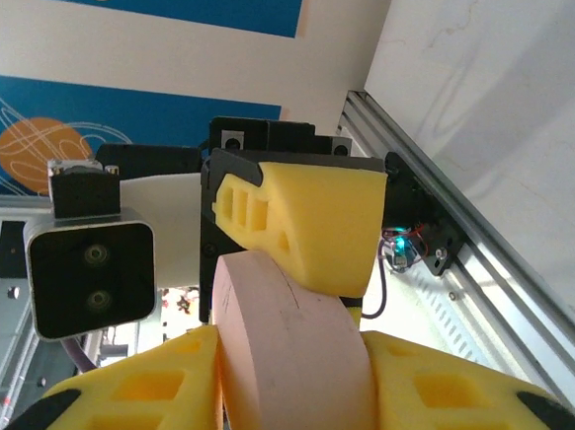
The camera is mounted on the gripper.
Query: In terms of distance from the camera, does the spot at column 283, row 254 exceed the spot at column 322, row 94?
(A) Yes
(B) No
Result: B
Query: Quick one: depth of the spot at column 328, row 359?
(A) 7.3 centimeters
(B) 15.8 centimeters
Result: A
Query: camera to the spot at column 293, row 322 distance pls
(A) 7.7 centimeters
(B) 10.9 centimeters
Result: A
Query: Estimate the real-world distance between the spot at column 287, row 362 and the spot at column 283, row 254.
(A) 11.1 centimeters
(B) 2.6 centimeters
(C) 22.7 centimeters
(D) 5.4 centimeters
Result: B
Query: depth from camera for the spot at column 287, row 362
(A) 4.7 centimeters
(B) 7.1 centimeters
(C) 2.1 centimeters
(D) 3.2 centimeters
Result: B
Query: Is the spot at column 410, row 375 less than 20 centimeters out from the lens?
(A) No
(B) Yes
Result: B
